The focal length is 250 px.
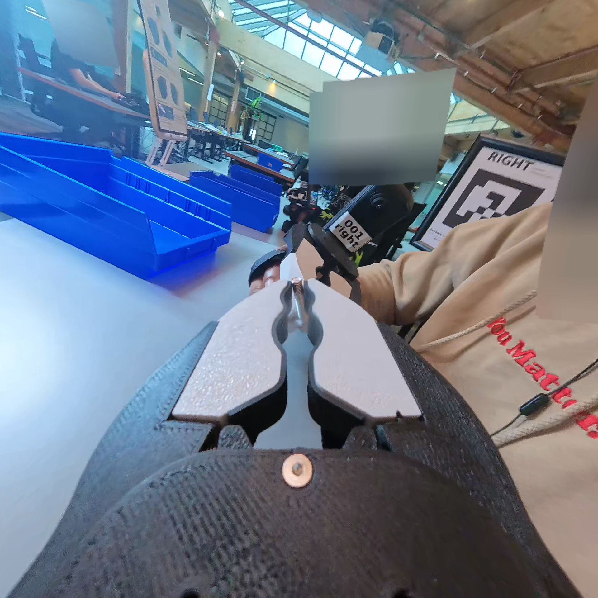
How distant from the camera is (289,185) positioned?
2.686 metres

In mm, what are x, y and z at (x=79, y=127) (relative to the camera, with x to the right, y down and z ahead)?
(-2288, -1788, 2620)

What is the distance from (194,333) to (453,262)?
384 mm

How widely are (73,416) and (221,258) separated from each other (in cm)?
36.1

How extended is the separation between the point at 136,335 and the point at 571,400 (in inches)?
15.45

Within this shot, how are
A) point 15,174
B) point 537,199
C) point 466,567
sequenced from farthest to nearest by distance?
point 537,199, point 15,174, point 466,567

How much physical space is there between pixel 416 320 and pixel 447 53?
5.439 meters

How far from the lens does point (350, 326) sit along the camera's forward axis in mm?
94

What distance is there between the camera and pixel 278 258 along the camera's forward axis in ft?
0.779

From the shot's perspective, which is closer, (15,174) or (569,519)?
(569,519)

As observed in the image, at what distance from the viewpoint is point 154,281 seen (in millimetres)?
366

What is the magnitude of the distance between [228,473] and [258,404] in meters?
0.019

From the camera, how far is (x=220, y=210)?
489 millimetres

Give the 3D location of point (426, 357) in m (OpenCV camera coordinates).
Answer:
(0.156, 0.071, 0.305)

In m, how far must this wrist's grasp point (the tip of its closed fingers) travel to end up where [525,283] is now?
0.277

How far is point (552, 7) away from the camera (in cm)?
278.6

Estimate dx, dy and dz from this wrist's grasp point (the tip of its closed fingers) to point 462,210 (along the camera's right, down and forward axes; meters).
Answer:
(0.436, -0.227, 0.525)

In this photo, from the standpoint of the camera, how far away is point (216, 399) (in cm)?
6.7

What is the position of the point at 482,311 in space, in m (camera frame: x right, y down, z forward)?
(0.215, 0.014, 0.295)

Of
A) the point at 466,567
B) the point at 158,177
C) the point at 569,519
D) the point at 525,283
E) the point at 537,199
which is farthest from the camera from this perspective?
the point at 537,199

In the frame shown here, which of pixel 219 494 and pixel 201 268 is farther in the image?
pixel 201 268

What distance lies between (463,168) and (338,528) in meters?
0.836

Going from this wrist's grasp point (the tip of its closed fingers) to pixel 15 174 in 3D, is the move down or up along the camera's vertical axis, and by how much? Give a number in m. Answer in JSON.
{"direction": "up", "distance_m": 0.155}

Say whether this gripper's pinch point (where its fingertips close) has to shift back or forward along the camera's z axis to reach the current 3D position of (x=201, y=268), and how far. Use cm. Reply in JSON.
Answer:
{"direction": "forward", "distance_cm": 30.2}

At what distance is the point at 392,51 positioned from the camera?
3605 mm

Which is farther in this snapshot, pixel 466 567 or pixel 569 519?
pixel 569 519

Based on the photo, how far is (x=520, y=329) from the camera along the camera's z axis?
0.802ft
